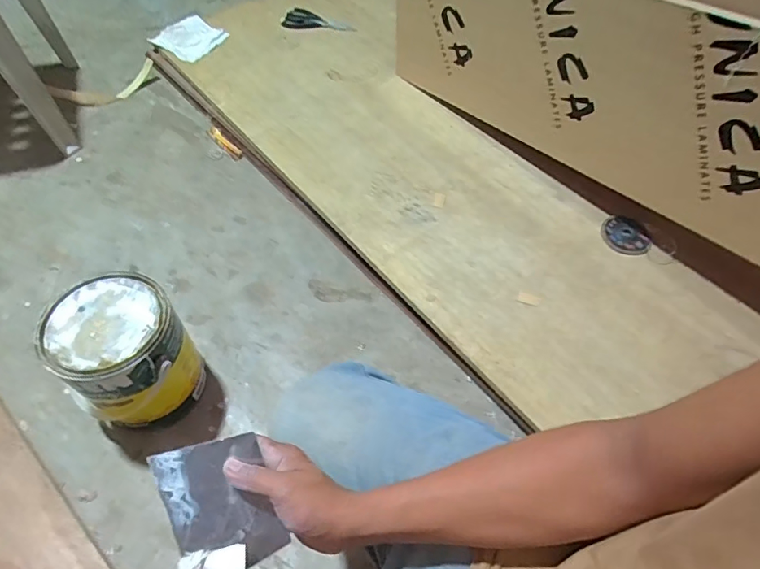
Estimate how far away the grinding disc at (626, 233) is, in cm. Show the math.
Opposite edges: (601, 235), (648, 235)
Real size ≈ 9.5 cm
Apparent size = 648 − 601 = 47 px
Focal length ≈ 480 px
Distance = focal length × real size / apparent size = 480 × 9.5 / 47 = 97.0 cm
